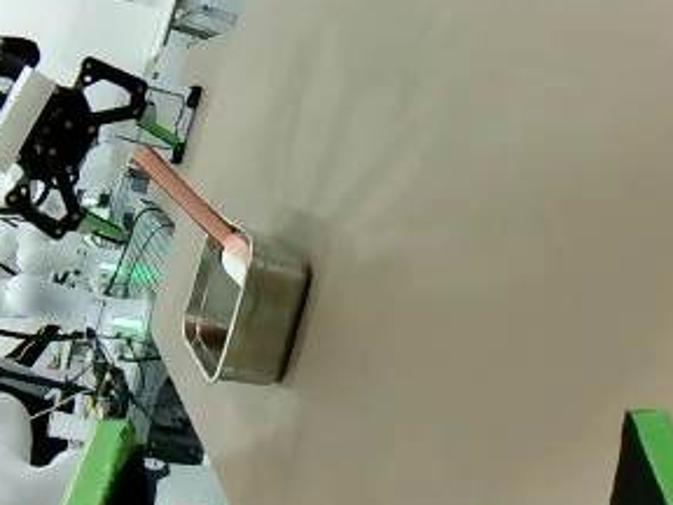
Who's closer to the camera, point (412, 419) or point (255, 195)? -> Point (412, 419).
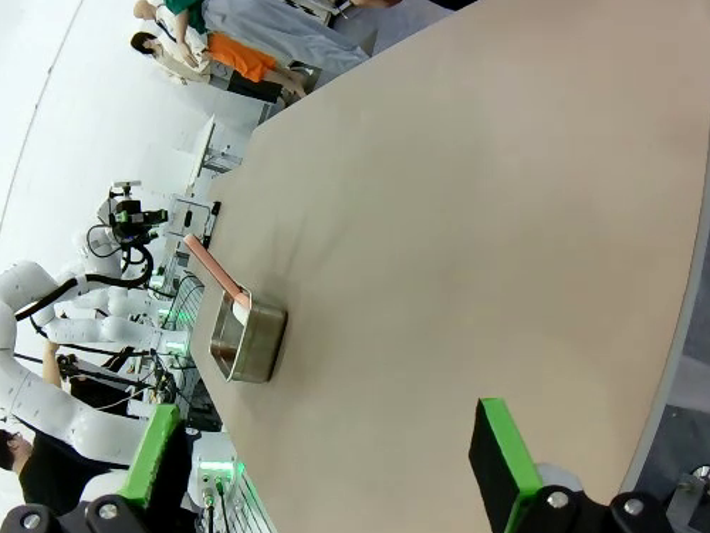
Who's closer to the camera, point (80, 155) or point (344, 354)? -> Point (344, 354).
